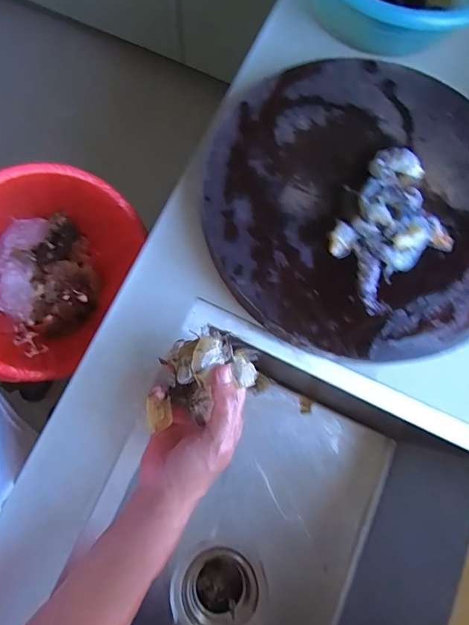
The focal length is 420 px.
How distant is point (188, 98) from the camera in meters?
1.697

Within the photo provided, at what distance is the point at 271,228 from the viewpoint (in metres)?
0.462

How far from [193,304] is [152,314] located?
5.0 cm

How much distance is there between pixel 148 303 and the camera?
1.623 ft

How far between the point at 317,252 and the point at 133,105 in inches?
62.77

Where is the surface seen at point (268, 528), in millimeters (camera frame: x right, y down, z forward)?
(49, 321, 677)

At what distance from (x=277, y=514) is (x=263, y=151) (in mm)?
537

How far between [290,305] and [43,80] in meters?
1.715

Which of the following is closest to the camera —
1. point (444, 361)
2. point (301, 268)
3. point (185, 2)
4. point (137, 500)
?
point (137, 500)

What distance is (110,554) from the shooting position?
36.7cm

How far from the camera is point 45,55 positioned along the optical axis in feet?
5.120

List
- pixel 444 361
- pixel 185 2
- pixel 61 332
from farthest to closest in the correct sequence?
pixel 185 2 > pixel 61 332 > pixel 444 361

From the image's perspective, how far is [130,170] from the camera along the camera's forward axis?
1882 millimetres

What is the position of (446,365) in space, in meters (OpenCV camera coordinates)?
(0.279, 0.066, 0.577)

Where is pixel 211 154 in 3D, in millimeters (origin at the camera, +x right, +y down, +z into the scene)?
(-27, -187, 468)

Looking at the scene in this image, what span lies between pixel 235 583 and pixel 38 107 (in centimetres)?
178.1

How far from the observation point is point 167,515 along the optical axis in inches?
14.62

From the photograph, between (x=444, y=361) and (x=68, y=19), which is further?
(x=68, y=19)

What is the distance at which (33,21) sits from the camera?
5.008ft

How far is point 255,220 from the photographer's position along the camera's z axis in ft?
1.517

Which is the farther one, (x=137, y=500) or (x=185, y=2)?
(x=185, y=2)

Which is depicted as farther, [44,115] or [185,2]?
[44,115]

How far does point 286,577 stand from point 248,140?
624 millimetres
